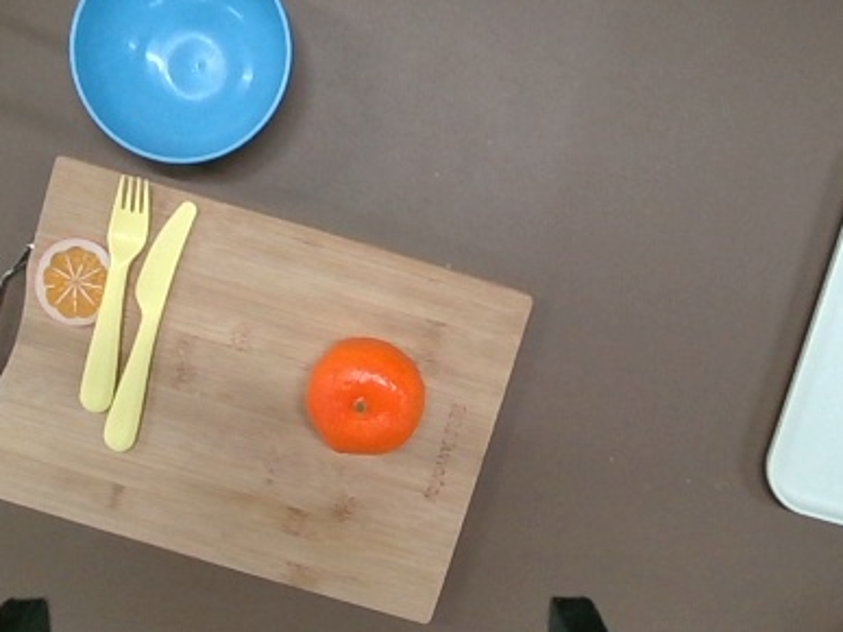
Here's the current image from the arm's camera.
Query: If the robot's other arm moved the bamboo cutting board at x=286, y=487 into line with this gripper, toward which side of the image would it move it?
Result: Right
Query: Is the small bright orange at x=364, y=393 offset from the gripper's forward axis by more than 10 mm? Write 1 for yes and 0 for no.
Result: 1
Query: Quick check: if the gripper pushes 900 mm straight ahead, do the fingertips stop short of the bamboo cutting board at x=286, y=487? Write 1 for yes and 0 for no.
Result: 0
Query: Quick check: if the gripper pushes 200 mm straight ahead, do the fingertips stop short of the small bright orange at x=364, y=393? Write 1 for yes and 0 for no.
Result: 1
